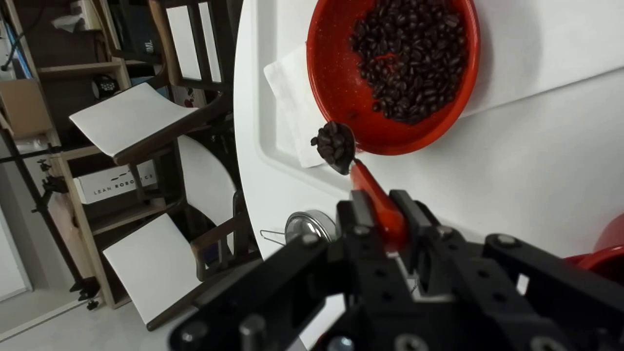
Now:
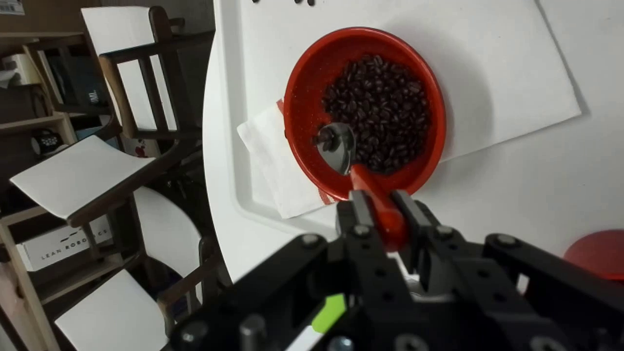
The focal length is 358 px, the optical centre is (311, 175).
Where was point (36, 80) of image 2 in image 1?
[98, 26]
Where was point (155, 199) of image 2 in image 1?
[198, 151]
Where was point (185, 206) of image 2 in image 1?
[224, 160]
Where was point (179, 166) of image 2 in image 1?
[223, 121]
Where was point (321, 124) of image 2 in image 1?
[348, 65]
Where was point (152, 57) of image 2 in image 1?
[201, 5]
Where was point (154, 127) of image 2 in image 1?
[199, 77]
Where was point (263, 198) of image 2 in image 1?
[285, 145]
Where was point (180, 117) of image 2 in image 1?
[225, 70]
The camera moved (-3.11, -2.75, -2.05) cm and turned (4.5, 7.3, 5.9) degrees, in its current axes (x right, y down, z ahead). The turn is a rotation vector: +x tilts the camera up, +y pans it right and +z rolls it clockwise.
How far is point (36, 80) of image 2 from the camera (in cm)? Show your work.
In image 1: (98, 26)
Lens distortion: small
Without the rotation = (98, 26) rotated by (-4.5, -7.3, -5.9) degrees = (24, 72)
Shift in x = 24 - 36 = -12 px
Pixels from centre = 24 - 311 = -287 px
Depth = (focal length · move right - pixels from centre · move ahead) / shift = (358 · (-3.11) - (-287) · (-2.05)) / (-12) = (-1113.38 - 588.35) / (-12) = -1701.73 / (-12) = 141.8 cm
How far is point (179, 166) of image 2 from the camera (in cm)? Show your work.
In image 1: (223, 121)
Lens distortion: small
Without the rotation = (223, 121) rotated by (-4.5, -7.3, -5.9) degrees = (170, 160)
Shift in x = 170 - 179 = -9 px, too small to triangulate
Estimated depth ≈ 151.7 cm
